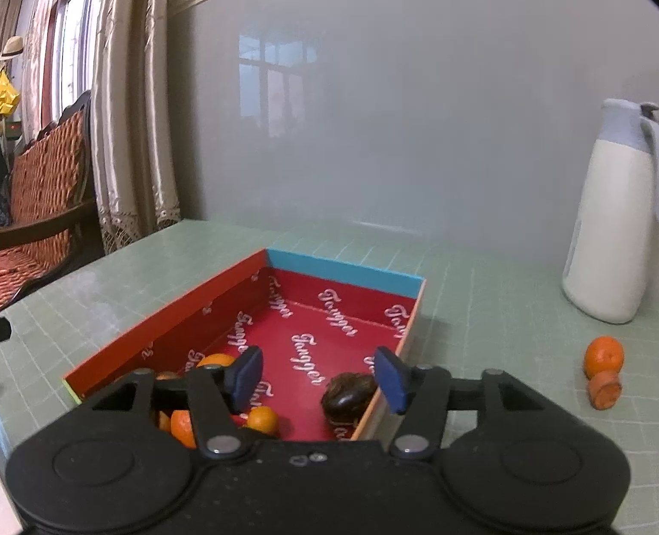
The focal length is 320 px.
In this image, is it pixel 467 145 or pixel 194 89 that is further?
pixel 194 89

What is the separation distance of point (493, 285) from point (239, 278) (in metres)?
0.30

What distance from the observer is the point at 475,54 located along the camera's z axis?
1.085ft

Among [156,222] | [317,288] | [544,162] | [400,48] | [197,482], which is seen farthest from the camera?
[156,222]

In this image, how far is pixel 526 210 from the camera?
1.248 feet

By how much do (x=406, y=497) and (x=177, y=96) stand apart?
2.543 feet

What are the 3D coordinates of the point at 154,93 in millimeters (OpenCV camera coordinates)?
(-361, -368, 518)

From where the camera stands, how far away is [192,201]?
666mm

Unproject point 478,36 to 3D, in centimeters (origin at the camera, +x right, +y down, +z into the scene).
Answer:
(20.8, -32.0, 31.6)

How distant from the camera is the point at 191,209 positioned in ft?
2.21

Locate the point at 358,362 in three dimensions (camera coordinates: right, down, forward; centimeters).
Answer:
(2.3, 7.5, 24.2)

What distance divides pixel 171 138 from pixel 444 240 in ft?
2.01

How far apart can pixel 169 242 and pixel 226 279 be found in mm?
302

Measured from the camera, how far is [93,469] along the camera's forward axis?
0.122 ft

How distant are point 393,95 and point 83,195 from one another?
2.471 feet

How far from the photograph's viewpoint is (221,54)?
50.1cm

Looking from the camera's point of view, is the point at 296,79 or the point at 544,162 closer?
the point at 544,162

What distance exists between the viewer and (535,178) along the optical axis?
359mm

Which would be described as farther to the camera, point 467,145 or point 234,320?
point 467,145

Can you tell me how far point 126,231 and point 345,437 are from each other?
2.085 ft

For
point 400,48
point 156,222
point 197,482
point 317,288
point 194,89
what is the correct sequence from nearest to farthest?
point 197,482 < point 317,288 < point 400,48 < point 194,89 < point 156,222

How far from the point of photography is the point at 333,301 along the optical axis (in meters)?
0.30

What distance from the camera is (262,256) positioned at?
0.31 m
